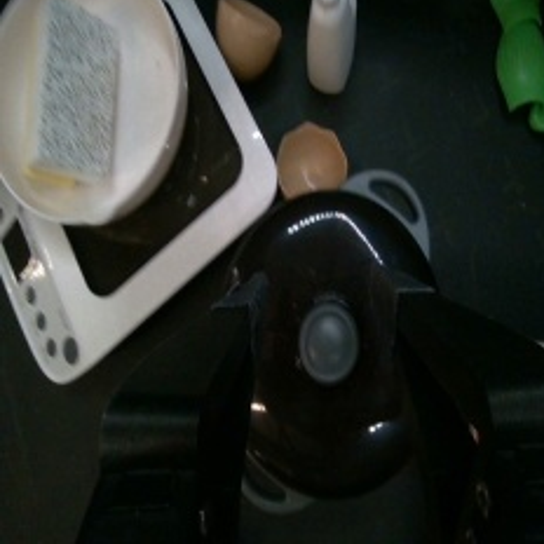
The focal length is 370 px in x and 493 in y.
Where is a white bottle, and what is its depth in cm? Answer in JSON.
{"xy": [336, 19], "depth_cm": 21.4}
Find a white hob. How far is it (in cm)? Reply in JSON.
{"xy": [146, 221], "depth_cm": 23.8}
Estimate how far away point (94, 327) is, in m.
0.23
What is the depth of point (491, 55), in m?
0.28
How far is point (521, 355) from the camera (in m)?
0.08
